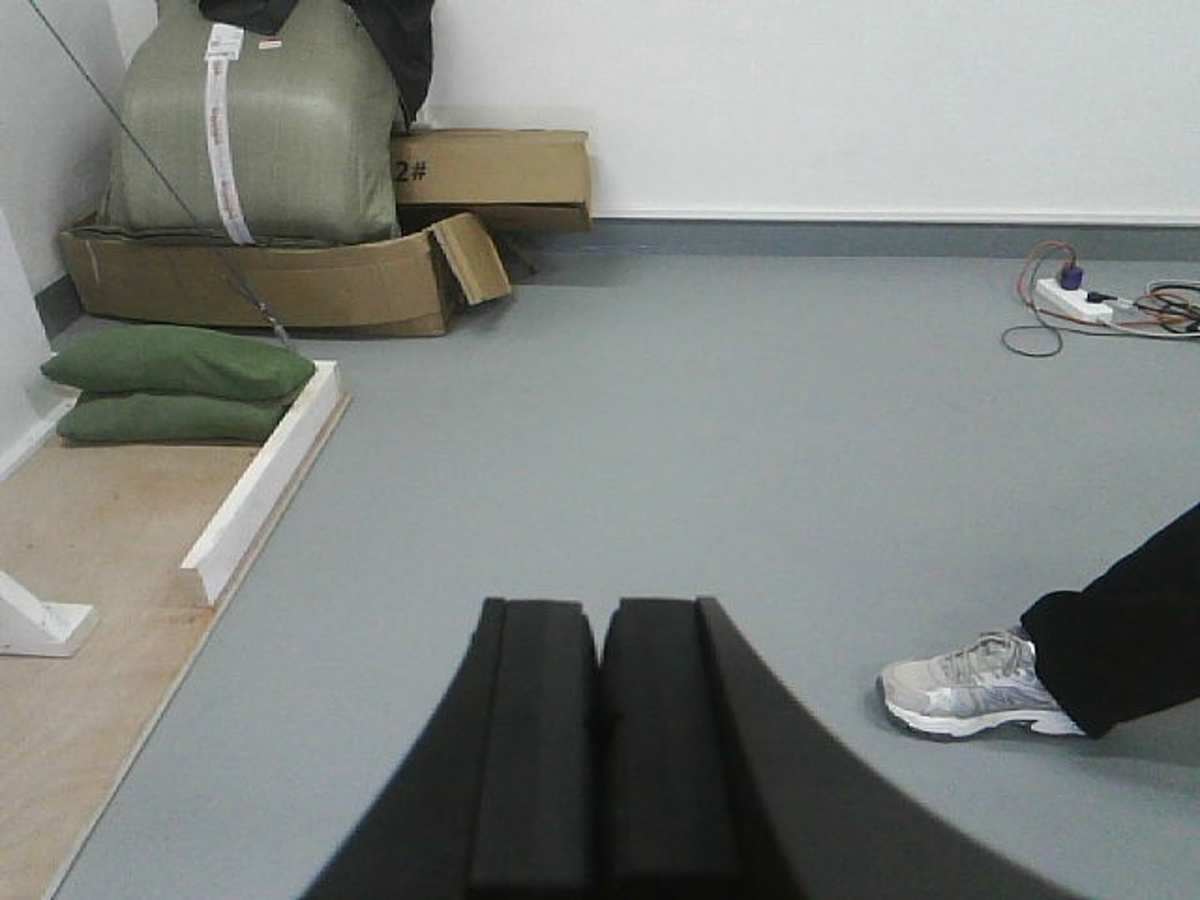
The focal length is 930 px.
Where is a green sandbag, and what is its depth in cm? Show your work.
Position in the image: (132, 357)
Opposite edges: (176, 390), (180, 327)
Apparent size = sqrt((180 - 176)**2 + (390 - 327)**2) = 63 px
Actual size ~ 12.4 cm
Distance from the camera = focal length * actual size / apparent size = 930 * 12.4 / 63 = 183.0 cm
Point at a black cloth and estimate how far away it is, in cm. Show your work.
Position in the image: (1118, 660)
Opposite edges: (1107, 572), (1184, 700)
Apparent size = sqrt((1184 - 1107)**2 + (700 - 572)**2) = 149 px
Actual size ~ 17.0 cm
Distance from the camera = focal length * actual size / apparent size = 930 * 17.0 / 149 = 106.1 cm
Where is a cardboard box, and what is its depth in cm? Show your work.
Position in the image: (522, 179)
Opposite edges: (491, 130), (491, 227)
Apparent size = 227 - 130 = 97 px
Actual size ~ 25.2 cm
Distance from the camera = focal length * actual size / apparent size = 930 * 25.2 / 97 = 241.6 cm
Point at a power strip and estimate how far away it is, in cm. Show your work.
Position in the image: (1064, 300)
Opposite edges: (1035, 288), (1110, 316)
Apparent size = sqrt((1110 - 1035)**2 + (316 - 288)**2) = 80 px
Actual size ~ 19.1 cm
Distance from the camera = focal length * actual size / apparent size = 930 * 19.1 / 80 = 222.0 cm
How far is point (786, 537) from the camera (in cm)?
156.7
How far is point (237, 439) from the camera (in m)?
1.803
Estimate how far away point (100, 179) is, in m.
2.404
